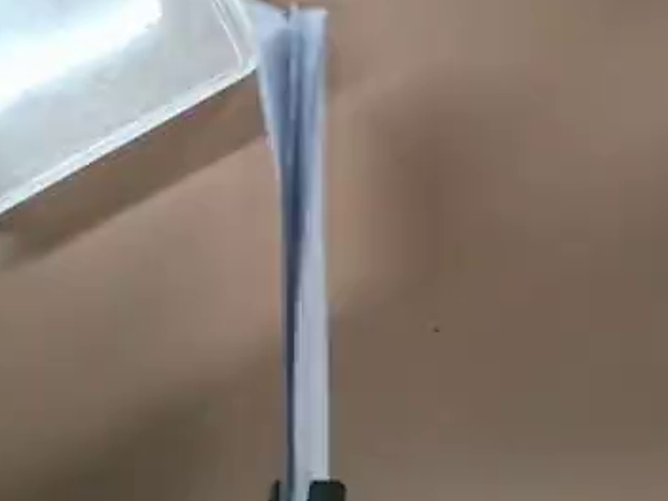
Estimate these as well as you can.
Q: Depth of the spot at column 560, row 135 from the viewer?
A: 50.5 cm
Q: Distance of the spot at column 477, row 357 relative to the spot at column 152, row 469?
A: 24.9 cm
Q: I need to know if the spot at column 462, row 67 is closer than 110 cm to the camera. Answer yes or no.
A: yes
